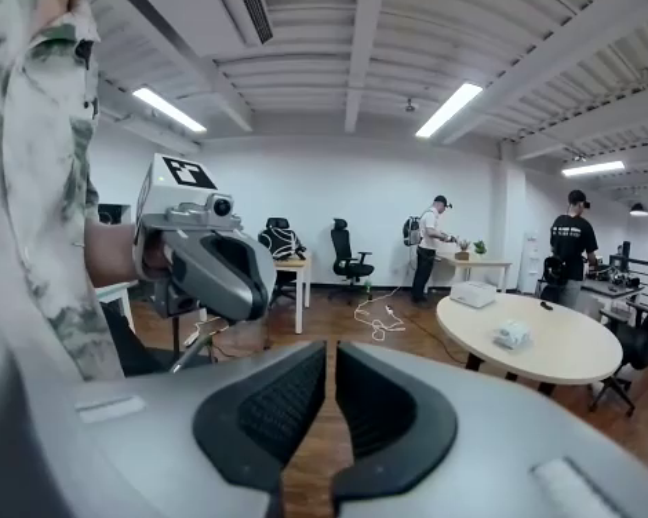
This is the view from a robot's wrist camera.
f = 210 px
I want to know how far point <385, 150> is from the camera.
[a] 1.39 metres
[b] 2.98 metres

b

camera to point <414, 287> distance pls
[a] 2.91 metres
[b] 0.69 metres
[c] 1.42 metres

a

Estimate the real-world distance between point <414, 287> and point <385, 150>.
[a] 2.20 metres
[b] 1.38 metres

a

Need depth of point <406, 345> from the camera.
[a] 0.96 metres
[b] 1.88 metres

b

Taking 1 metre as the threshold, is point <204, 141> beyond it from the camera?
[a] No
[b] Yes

b

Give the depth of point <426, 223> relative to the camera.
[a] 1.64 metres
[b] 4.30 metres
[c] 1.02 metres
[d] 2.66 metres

d

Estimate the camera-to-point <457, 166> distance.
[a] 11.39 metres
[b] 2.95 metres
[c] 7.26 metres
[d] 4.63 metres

b

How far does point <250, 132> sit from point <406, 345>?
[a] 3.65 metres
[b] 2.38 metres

a

